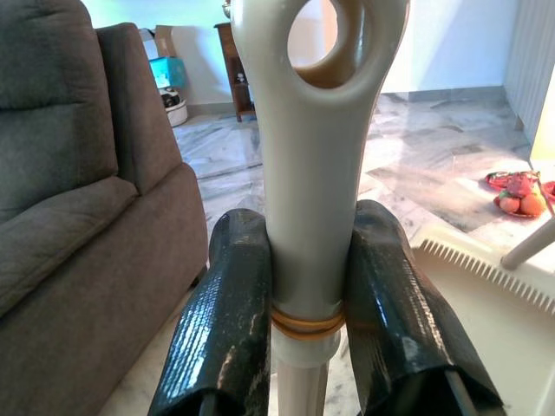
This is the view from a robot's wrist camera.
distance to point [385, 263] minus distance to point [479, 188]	-1.399 meters
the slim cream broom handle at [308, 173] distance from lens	0.068 meters
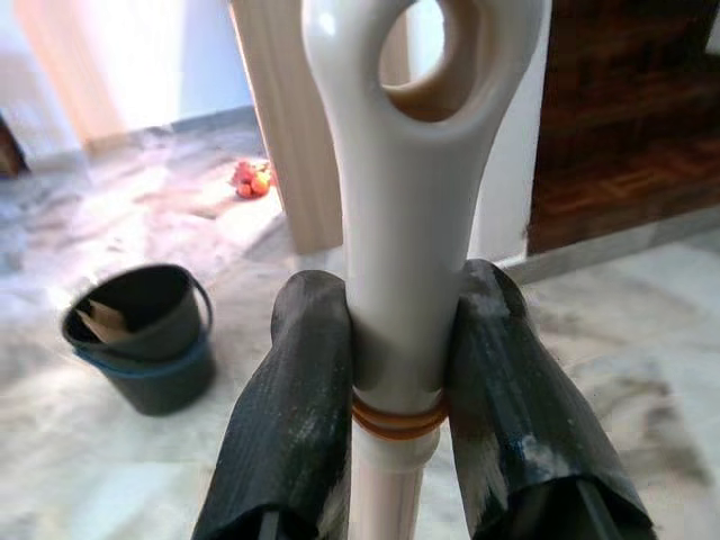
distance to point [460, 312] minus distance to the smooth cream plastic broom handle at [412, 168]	0.021 meters
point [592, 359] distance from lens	1.047 meters
